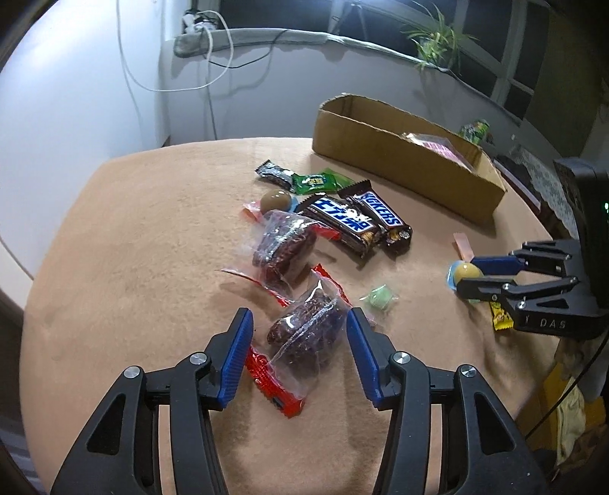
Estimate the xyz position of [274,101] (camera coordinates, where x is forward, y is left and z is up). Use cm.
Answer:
(59.3, 7.8, 45.5)

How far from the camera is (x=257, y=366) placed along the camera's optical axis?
115 millimetres

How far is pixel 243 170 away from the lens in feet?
0.81

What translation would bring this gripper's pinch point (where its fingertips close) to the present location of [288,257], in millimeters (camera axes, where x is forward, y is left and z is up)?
(16, 7, 32)

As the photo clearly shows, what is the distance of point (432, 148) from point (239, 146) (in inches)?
10.64

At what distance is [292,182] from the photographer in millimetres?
230

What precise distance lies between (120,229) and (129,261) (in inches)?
1.81

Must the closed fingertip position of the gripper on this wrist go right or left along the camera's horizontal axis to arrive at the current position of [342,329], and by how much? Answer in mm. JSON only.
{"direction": "right", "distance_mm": 25}

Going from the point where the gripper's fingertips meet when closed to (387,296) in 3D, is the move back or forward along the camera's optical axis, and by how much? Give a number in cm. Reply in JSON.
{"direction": "forward", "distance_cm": 2.4}

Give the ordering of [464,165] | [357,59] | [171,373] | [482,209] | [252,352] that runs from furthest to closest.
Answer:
[357,59], [464,165], [482,209], [252,352], [171,373]

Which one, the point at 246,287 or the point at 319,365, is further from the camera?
the point at 246,287

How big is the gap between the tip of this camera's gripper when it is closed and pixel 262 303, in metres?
0.03

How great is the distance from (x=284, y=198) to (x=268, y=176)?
0.159 ft

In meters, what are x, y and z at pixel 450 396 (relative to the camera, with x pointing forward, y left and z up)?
(0.061, -0.055, -0.053)

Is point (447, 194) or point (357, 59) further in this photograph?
point (357, 59)

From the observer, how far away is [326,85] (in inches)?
22.56

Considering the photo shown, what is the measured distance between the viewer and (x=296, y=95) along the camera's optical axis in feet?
1.93

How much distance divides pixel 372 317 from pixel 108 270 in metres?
0.21

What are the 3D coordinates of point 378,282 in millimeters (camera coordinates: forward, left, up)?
(171, -59, -23)

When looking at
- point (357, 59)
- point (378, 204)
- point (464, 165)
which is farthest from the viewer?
point (357, 59)

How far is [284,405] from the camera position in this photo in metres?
0.11

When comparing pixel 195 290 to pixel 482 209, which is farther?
pixel 482 209

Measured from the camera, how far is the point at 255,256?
142mm

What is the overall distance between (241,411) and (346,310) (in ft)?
0.28

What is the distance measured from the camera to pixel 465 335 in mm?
146

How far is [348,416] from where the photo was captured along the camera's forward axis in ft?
0.35

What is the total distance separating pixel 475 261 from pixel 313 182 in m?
0.18
